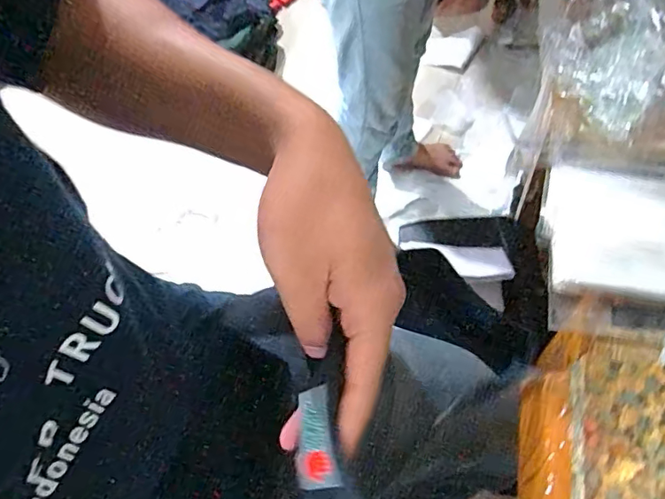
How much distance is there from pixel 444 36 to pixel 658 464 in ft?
5.46

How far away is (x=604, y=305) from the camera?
1.682ft

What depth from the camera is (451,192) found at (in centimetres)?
141.5

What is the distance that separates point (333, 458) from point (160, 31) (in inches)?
10.72

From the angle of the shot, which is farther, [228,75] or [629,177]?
[629,177]

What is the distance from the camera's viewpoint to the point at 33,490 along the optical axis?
0.845ft

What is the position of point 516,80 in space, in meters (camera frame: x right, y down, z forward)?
(0.529, -0.483, 1.517)

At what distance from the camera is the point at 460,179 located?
1.46m

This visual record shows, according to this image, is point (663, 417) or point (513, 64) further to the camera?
point (513, 64)

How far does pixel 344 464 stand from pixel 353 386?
43 millimetres

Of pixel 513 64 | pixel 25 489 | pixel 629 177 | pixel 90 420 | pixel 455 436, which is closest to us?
pixel 25 489

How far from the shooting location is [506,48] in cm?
163.4

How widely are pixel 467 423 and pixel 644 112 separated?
1.336 ft

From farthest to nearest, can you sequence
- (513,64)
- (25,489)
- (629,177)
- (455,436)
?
(513,64), (629,177), (455,436), (25,489)

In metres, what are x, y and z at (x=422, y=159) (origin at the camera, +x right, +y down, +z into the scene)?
(0.250, -0.246, 1.463)

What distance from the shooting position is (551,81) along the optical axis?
2.008ft

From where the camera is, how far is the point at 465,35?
170.3cm

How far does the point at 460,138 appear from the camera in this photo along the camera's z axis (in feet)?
5.05

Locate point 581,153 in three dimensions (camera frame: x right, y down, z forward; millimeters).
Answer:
(281, -108, 587)

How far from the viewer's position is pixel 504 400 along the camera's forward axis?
1.591 ft

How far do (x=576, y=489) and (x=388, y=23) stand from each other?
0.77 metres

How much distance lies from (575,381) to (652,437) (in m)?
0.05

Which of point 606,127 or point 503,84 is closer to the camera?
point 606,127
